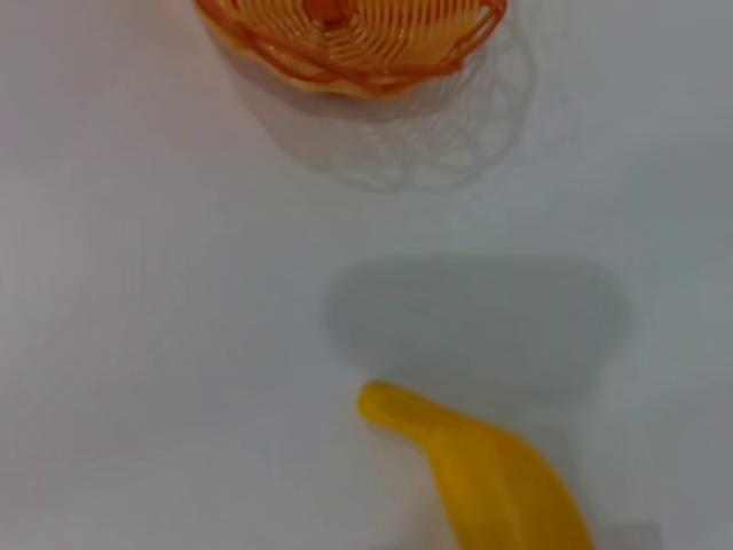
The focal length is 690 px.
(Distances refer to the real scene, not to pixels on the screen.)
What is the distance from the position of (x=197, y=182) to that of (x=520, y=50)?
0.441ft

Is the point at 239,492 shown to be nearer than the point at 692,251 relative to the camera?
Yes

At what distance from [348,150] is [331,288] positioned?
5.2 cm

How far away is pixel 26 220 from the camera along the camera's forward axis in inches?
8.57

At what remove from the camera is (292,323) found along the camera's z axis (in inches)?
8.66

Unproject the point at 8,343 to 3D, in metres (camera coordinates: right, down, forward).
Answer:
(-0.107, 0.019, 0.205)

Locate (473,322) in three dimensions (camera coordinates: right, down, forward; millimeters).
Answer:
(33, 15, 230)

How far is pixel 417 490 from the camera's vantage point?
0.208m

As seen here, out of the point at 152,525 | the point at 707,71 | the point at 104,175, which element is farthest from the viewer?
the point at 707,71

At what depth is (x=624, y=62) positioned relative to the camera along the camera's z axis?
277 millimetres

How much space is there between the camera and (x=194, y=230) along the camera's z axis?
225 millimetres

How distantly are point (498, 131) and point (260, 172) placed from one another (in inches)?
3.51

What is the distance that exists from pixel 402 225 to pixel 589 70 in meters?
0.103

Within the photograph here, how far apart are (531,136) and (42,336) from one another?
179 mm

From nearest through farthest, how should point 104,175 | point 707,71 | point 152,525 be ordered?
point 152,525 → point 104,175 → point 707,71

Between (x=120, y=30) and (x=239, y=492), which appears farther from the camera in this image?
(x=120, y=30)

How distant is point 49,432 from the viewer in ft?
0.651

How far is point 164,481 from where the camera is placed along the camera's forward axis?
0.651 ft

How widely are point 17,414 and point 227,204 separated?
0.288 ft

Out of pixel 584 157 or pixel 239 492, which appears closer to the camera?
pixel 239 492

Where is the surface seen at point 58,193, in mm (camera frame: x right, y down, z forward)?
(-100, -27, 222)

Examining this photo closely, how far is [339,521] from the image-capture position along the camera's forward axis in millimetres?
202

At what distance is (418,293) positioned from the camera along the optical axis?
0.755ft
